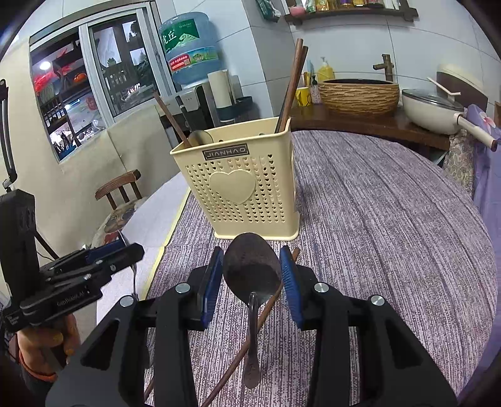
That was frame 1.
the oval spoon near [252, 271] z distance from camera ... 113mm
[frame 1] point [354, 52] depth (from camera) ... 692mm
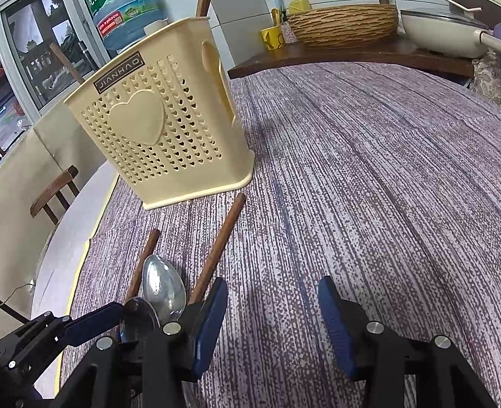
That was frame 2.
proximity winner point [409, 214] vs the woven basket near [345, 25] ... point [409, 214]
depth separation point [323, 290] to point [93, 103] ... 55mm
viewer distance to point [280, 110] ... 324mm
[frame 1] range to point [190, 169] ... 223mm
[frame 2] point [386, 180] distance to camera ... 169mm
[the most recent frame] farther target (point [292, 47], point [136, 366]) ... point [292, 47]
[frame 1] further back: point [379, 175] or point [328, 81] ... point [328, 81]
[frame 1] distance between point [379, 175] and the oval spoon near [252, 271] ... 348mm
